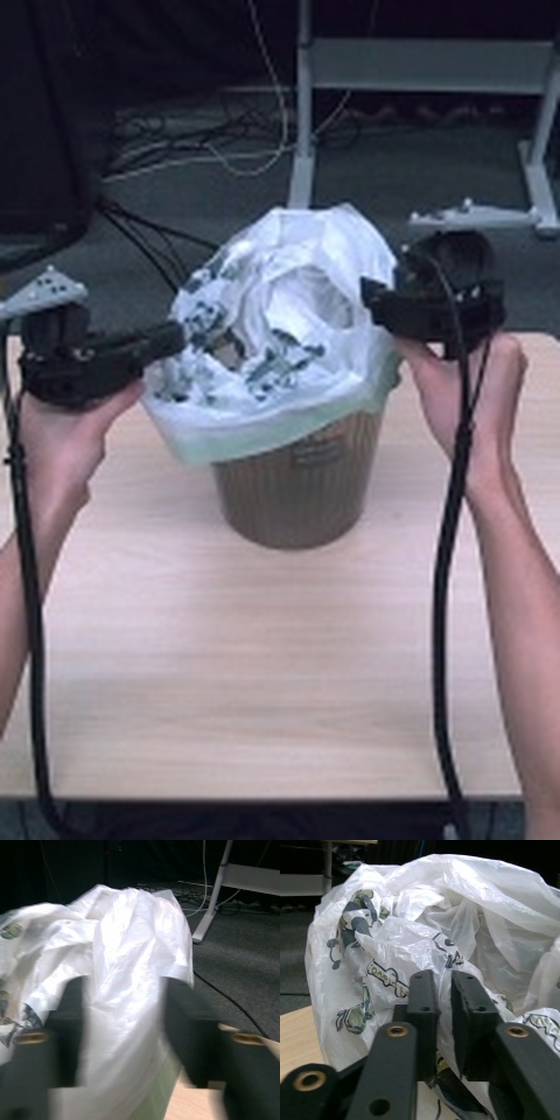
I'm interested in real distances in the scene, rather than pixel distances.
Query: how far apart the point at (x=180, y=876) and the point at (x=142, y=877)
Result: I'd say 1.0 ft.
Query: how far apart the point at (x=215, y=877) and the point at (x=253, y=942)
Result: I'd say 1.8 ft.
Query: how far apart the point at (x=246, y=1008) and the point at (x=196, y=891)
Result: I'd say 3.9 ft.
